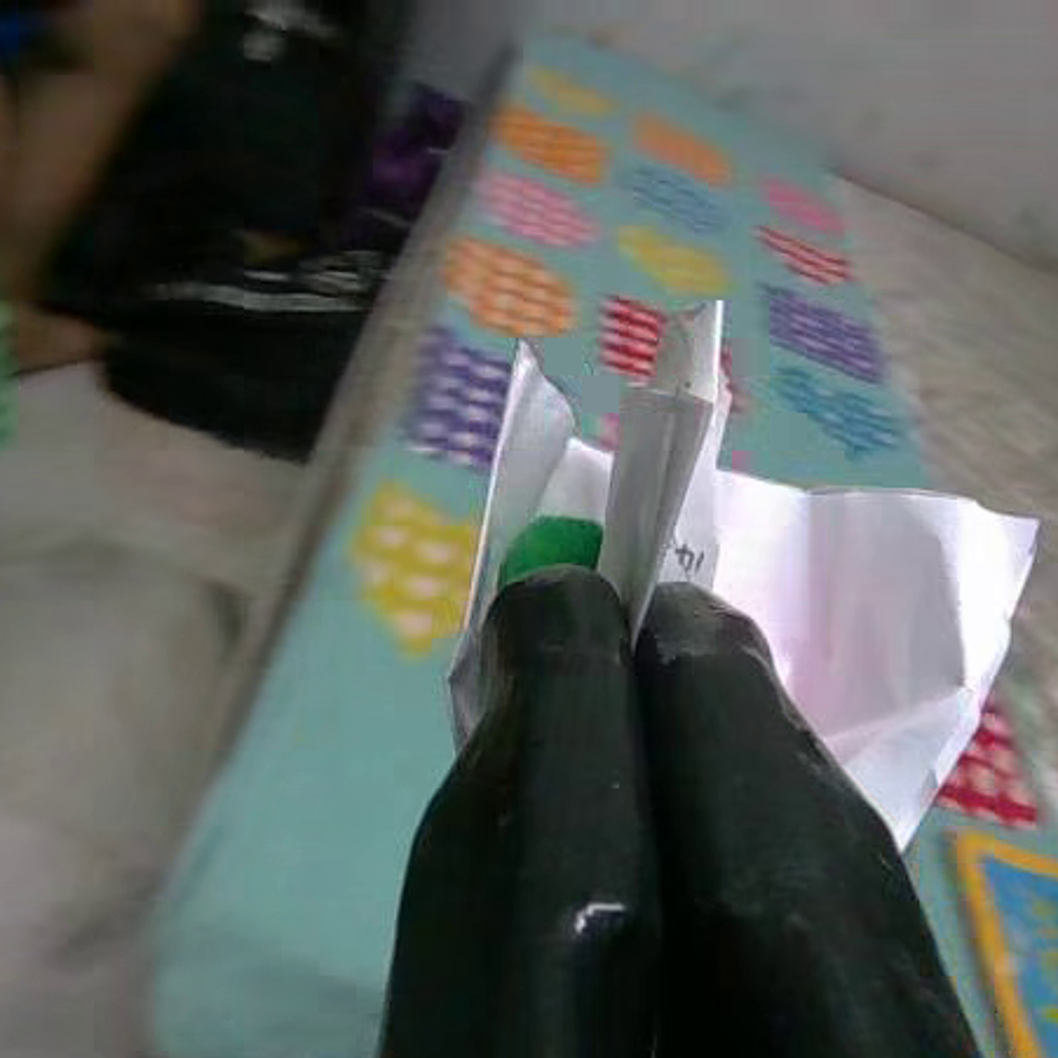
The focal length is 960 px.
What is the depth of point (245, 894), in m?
0.386
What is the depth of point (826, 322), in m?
1.023
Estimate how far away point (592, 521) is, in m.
0.136
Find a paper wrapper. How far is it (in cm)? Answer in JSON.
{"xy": [880, 592], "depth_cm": 12.6}
